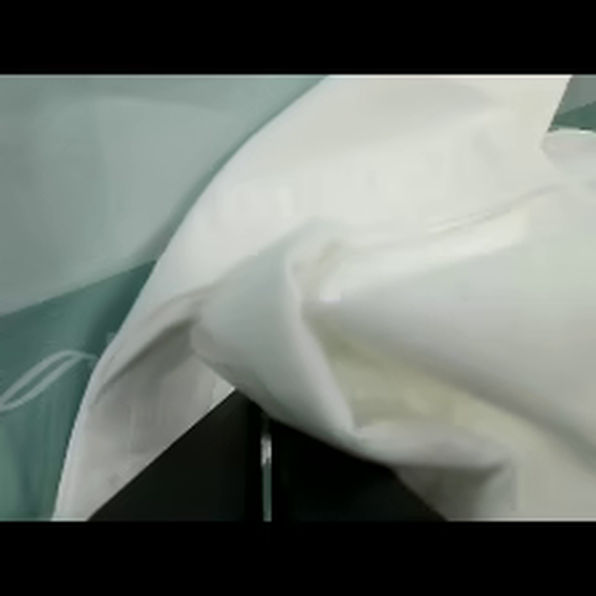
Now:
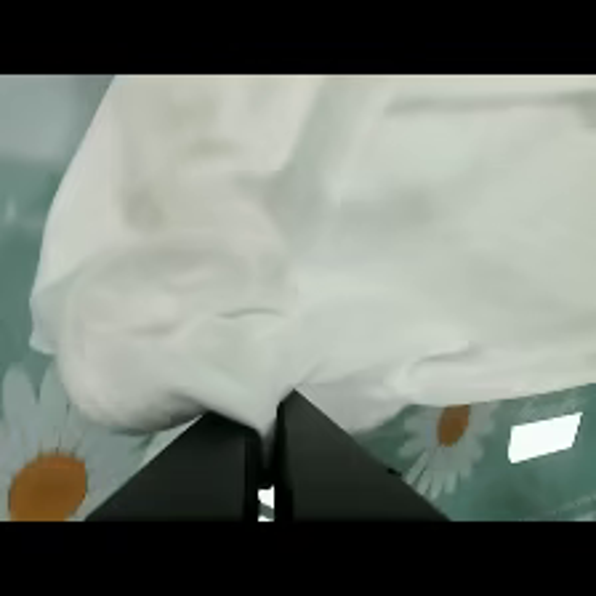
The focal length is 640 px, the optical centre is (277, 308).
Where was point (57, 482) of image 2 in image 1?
out of view
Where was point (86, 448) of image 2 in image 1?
out of view
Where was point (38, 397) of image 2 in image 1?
out of view
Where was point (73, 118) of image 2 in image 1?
out of view
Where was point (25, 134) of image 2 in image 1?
out of view
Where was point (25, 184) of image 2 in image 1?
out of view
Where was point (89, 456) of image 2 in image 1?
out of view
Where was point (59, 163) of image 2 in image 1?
out of view
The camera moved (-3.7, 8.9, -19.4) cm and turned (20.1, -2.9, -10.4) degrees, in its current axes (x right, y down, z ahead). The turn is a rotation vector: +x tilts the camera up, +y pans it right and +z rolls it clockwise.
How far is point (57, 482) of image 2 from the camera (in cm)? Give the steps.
Same point in image 1: out of view, so can't triangulate
Depth ≈ 31.1 cm
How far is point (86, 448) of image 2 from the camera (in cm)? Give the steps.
Same point in image 1: out of view, so can't triangulate
Depth ≈ 31.5 cm
